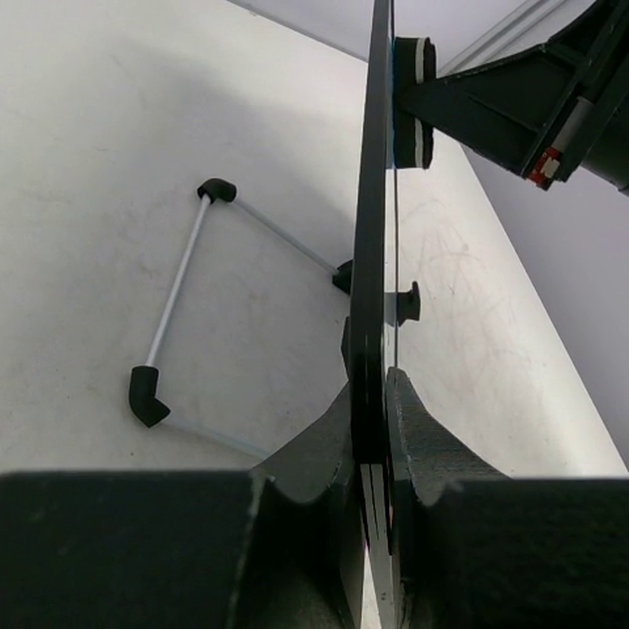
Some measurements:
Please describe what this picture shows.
A dark gripper holds a thin, flat panel seen edge-on above a pale, scuffed surface, with a frame of light rods and black corner connectors to the left and another black device at the upper right.
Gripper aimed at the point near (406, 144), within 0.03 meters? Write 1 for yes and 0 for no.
0
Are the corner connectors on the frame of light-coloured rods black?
Yes, the corner connectors are black.
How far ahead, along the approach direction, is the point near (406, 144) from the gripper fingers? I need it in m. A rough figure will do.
0.19 meters
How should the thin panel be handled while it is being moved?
It should be held firmly by its edge and moved slowly so that it does not strike anything nearby.
